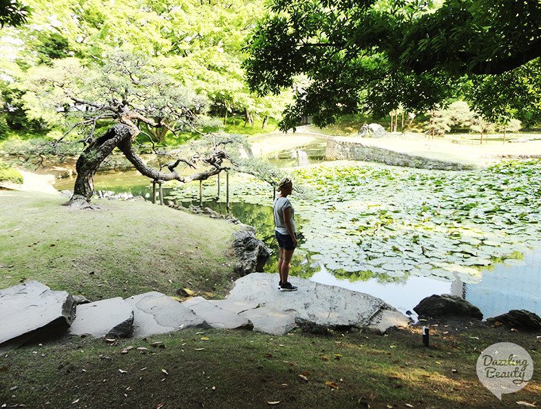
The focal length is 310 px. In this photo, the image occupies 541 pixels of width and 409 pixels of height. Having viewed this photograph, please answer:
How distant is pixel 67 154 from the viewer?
6.43m

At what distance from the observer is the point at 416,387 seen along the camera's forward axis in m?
2.02

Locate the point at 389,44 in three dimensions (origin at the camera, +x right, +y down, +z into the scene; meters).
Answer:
(1.11, -1.49, 2.92)

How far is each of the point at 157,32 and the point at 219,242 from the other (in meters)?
16.4

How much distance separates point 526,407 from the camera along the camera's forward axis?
178 centimetres

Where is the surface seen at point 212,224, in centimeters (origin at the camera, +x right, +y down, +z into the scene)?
(-137, 48, 739)

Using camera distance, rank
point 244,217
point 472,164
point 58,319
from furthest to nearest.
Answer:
point 472,164 → point 244,217 → point 58,319

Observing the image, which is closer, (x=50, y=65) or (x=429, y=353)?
(x=429, y=353)

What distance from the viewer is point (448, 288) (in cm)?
485

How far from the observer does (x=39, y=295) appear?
2.92 metres

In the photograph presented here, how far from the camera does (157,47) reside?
60.5 ft

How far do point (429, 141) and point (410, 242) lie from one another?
723 inches

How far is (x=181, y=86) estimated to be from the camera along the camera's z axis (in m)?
7.94

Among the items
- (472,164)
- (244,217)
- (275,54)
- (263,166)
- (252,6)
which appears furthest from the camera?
(252,6)

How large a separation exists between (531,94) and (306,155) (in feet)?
66.8

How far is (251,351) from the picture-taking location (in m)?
2.43

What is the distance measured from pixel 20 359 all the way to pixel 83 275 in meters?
2.10

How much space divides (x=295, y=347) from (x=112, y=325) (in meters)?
1.58

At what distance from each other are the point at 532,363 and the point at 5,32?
23015 millimetres

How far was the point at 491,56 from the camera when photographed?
2.22 metres

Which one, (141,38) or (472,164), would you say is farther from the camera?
(141,38)

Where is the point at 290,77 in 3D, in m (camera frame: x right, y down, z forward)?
(0.27, -1.73, 4.27)

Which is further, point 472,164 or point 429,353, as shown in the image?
point 472,164
